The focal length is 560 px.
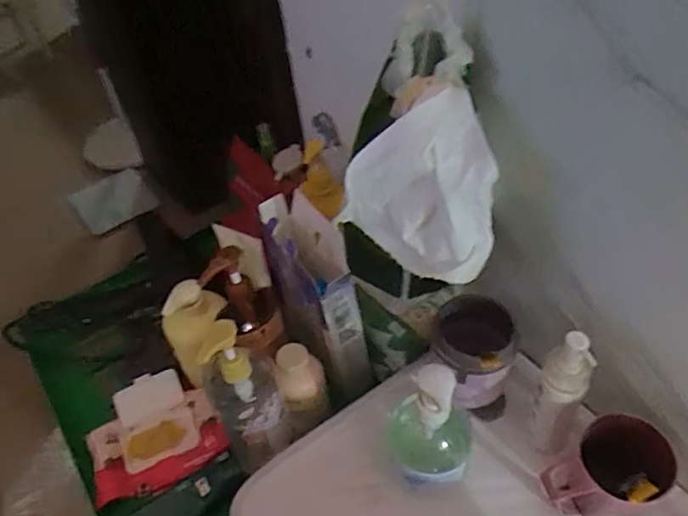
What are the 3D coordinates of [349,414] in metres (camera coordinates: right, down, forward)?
(0.006, 0.178, 0.639)

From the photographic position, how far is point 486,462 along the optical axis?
0.587m

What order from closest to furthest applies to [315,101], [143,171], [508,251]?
[508,251]
[315,101]
[143,171]

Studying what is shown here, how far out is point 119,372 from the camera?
0.869 m

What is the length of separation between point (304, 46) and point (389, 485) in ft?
1.668

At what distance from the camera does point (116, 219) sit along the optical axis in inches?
85.82

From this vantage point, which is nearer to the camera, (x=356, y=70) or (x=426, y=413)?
(x=426, y=413)

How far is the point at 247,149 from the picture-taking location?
34.73 inches

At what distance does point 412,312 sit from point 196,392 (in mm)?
315

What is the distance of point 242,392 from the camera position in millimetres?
604

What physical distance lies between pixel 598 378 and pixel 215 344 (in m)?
0.378

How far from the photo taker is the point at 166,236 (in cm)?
100.0

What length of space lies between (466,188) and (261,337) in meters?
0.367

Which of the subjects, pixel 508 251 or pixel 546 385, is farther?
pixel 508 251

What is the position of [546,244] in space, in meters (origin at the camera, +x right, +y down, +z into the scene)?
(0.198, -0.013, 0.550)

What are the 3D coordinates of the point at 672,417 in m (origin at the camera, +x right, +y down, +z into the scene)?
(0.295, 0.143, 0.506)

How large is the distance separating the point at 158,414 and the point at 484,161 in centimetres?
56.7

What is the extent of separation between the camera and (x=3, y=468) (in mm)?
1405

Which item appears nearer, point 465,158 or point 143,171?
point 465,158

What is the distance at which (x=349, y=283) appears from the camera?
0.631 m

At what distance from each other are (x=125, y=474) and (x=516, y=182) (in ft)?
1.905

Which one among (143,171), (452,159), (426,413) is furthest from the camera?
(143,171)

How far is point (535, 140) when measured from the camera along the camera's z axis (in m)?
0.497
